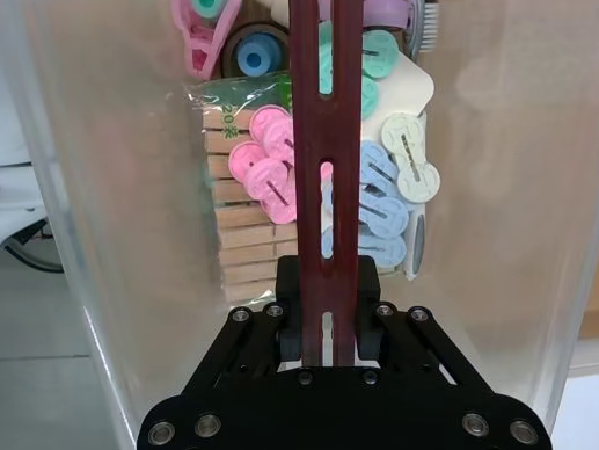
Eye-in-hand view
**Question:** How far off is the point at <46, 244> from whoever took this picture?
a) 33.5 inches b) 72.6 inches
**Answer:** a

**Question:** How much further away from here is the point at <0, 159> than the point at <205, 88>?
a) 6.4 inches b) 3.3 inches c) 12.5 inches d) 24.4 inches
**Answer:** a

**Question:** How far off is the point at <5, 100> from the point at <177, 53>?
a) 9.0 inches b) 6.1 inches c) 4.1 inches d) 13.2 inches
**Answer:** a

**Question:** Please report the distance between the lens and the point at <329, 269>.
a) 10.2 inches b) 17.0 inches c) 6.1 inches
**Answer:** c

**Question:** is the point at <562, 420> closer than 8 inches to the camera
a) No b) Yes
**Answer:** a

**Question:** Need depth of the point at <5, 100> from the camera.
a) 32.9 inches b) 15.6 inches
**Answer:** b

